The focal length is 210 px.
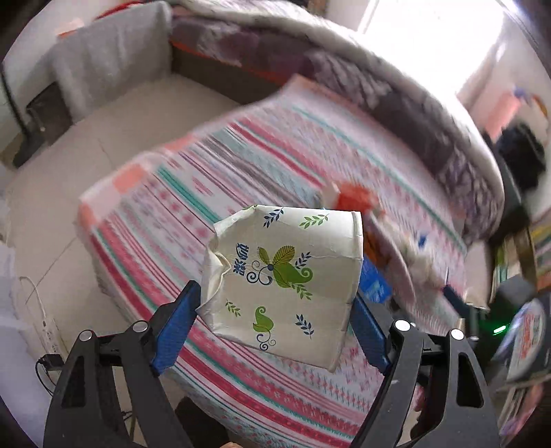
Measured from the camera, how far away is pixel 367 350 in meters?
0.071

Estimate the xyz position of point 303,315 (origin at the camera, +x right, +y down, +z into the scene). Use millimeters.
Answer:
(14, 39, 88)

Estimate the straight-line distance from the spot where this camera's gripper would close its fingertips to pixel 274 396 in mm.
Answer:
170

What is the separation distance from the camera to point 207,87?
0.868 meters

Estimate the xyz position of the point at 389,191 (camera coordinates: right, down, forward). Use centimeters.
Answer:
(23.1, -7.3, 36.6)

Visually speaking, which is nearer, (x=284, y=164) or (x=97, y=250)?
(x=97, y=250)

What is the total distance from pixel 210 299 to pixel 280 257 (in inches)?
1.50

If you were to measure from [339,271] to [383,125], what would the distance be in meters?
0.572

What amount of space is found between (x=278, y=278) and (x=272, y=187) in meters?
0.238

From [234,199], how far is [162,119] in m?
0.736

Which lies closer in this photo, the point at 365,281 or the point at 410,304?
the point at 365,281

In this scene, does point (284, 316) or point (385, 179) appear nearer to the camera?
point (284, 316)

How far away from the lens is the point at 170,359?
0.065 m

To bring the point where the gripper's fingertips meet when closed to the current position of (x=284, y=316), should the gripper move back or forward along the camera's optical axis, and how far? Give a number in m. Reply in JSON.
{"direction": "back", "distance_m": 0.042}

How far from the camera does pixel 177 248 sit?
0.812 ft

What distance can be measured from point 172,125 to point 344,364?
922 millimetres

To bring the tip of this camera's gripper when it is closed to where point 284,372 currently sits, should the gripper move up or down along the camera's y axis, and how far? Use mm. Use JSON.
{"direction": "down", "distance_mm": 132}

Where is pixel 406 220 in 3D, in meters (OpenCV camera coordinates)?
(0.259, -0.016, 0.348)

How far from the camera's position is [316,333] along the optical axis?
85 millimetres

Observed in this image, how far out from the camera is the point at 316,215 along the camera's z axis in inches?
3.75

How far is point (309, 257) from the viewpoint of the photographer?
0.090m

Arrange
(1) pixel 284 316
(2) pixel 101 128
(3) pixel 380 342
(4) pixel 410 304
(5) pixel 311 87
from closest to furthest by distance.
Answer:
(3) pixel 380 342
(1) pixel 284 316
(4) pixel 410 304
(5) pixel 311 87
(2) pixel 101 128

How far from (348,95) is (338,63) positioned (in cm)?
13.0

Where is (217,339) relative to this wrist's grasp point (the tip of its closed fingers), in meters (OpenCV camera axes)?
(-0.060, 0.089, 0.079)

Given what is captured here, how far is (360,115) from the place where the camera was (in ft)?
1.575

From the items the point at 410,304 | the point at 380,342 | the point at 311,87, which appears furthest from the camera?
the point at 311,87

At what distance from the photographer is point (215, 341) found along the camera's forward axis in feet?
0.682
